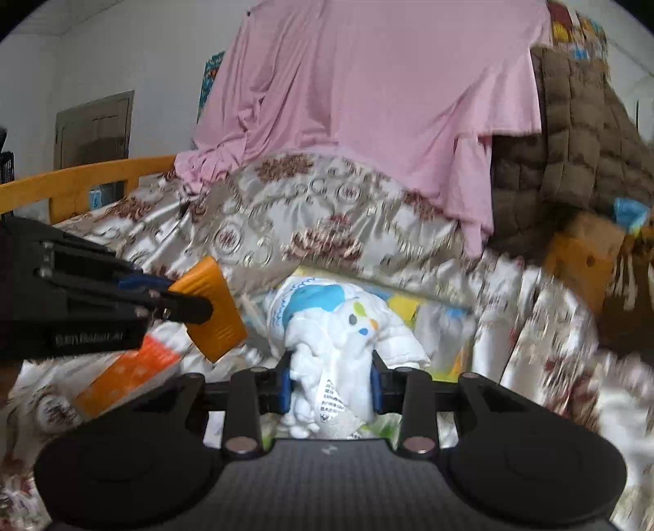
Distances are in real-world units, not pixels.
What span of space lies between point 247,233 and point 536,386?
0.57m

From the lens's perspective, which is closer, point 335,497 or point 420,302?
point 335,497

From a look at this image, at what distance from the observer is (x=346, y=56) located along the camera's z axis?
88.6cm

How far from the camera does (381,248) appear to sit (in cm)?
62.1

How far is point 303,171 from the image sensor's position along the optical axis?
28.72 inches

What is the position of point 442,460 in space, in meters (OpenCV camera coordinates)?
(0.023, 0.036, 0.052)

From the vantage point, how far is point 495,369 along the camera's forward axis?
1.042ft

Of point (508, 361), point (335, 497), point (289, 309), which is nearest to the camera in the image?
point (335, 497)

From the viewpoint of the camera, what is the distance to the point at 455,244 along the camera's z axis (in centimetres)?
66.4

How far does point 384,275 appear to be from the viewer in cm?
61.6

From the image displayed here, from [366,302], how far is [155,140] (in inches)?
61.69

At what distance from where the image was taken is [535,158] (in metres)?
0.59

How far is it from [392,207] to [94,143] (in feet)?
5.94

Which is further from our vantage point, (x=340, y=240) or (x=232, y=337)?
(x=340, y=240)

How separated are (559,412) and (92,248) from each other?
0.44m

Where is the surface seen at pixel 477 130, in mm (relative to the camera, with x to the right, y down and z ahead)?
(385, -406, 660)

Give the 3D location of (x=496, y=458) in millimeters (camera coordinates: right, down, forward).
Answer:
(33, 35, 46)

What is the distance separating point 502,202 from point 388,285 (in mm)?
409

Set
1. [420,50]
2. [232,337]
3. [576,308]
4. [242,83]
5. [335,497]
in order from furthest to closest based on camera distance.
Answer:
[242,83], [420,50], [576,308], [232,337], [335,497]

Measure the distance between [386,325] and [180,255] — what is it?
1.657ft

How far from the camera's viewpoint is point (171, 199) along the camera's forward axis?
58.3 centimetres

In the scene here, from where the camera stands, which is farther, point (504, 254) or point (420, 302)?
point (504, 254)

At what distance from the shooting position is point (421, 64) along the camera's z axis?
855mm
